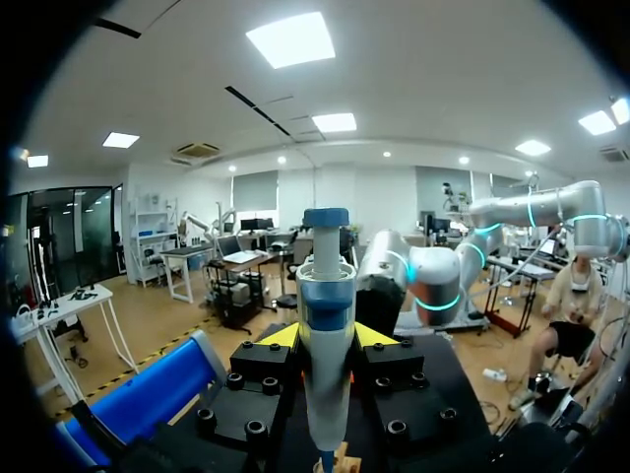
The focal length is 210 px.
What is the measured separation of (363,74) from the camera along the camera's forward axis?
5.032ft

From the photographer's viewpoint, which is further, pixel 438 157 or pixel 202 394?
pixel 438 157

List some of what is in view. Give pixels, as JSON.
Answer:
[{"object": "pipette", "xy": [325, 297]}]

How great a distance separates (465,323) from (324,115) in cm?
310.0

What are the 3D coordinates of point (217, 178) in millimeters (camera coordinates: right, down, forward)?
(-3201, -2009, 5400)

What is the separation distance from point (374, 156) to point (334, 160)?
3.264ft

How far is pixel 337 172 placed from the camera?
16.672 ft

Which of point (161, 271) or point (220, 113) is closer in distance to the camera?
point (220, 113)

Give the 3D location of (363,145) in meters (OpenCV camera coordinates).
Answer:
(0.730, -1.902, 3.570)

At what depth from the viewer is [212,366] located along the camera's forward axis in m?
0.24

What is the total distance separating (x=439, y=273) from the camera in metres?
0.34

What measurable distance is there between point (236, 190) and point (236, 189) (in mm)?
31

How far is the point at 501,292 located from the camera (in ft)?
8.47

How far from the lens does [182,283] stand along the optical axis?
3.13m

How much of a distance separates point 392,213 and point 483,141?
9.529ft

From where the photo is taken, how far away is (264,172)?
560.0cm

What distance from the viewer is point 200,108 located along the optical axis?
1.84m

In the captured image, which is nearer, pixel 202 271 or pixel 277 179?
pixel 202 271
